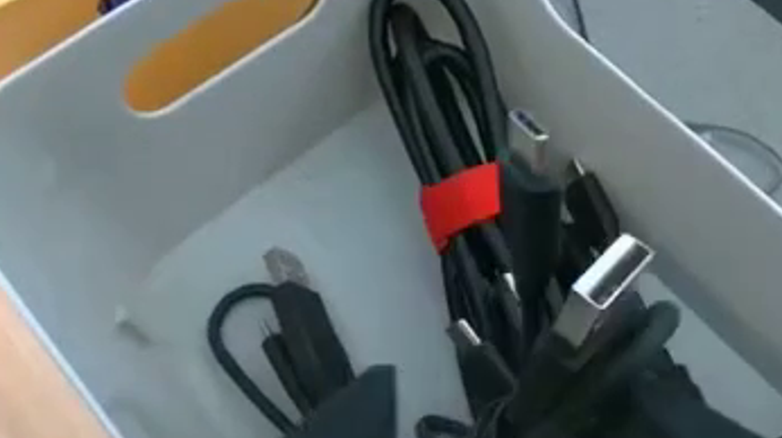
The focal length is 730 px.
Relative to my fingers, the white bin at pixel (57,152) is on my left.
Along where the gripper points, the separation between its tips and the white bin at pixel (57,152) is 2.4 inches.
